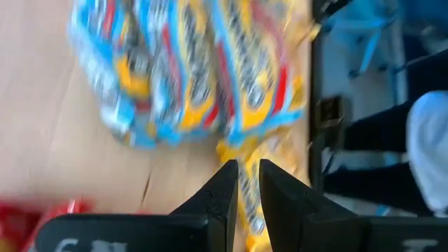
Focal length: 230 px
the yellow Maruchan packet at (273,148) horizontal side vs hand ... right
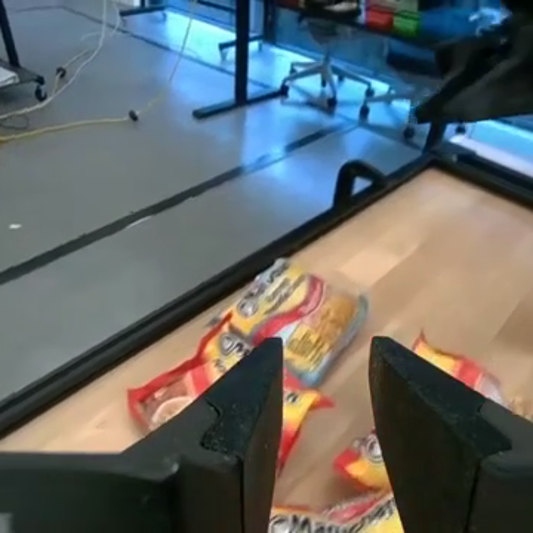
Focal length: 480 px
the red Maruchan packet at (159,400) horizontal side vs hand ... left
